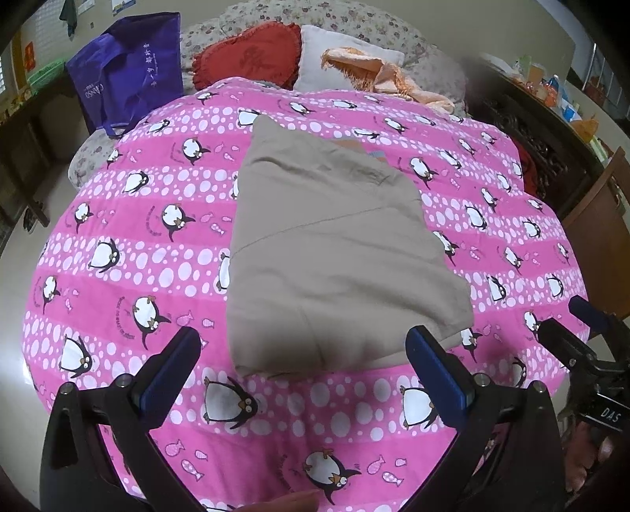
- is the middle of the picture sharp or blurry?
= fairly sharp
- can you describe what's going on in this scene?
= a folded beige garment is lying on a pink bedspread printed with penguins and white dots. two black gripper arms with dark blue pads reach in from the bottom, and there's a red cushion, a white pillow and a purple bag toward the back. a cluttered dark wooden piece of furniture stands on the right.
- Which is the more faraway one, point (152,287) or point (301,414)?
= point (152,287)
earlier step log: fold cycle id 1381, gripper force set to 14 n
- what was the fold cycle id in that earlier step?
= the fold cycle id was 1381.
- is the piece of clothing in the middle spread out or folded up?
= it's folded up into a compact shape.
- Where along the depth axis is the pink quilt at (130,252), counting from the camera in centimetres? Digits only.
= 25.0
